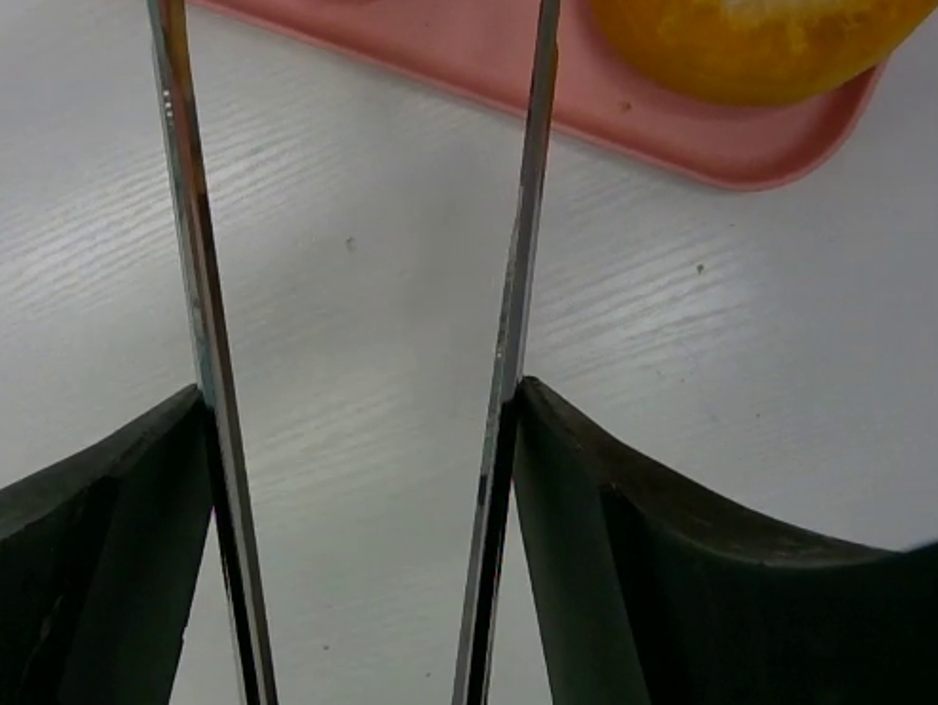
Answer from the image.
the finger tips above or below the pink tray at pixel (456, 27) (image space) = below
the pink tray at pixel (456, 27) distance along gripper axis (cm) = 13.4
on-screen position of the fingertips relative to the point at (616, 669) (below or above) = above
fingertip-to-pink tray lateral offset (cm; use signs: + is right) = 2.6
